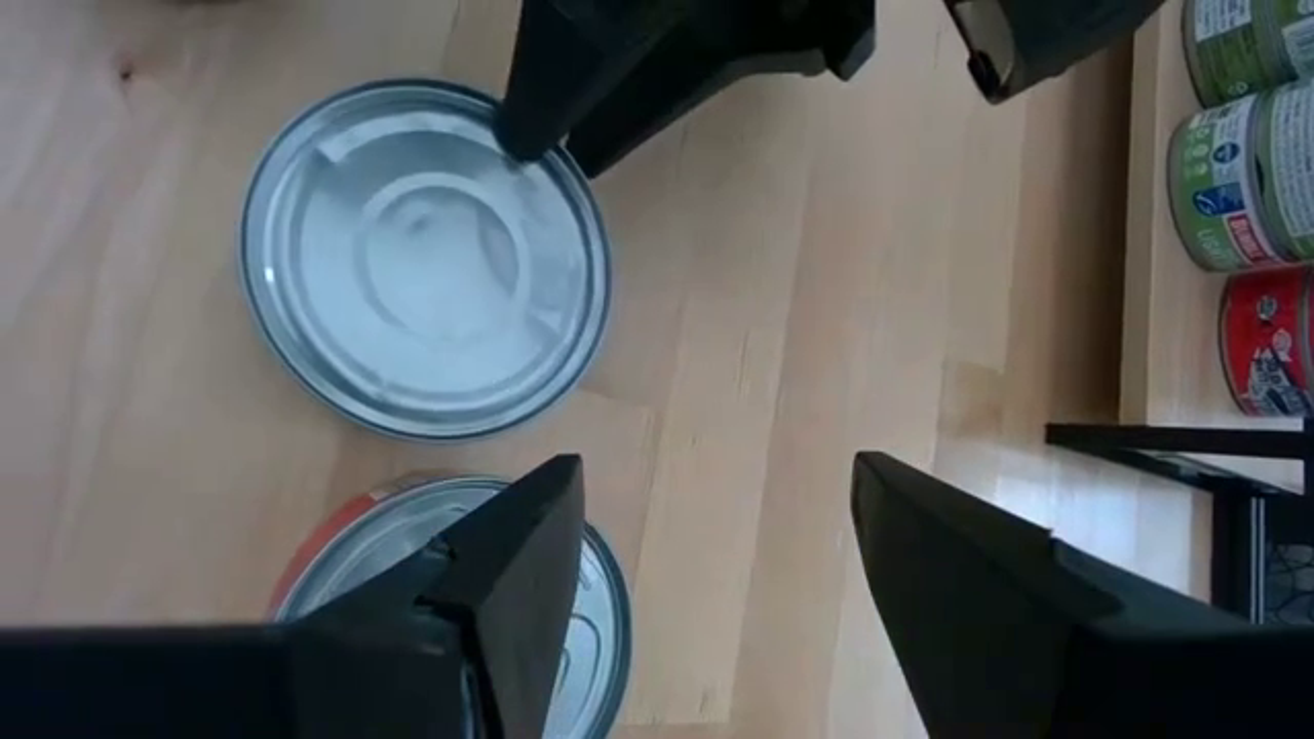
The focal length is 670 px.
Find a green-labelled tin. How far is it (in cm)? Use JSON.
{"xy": [1216, 198], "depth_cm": 31.0}
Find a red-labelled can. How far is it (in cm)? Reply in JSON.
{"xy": [1265, 296], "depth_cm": 33.5}
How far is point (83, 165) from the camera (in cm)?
15.0
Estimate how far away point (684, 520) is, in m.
0.23
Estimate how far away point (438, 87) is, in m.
0.17
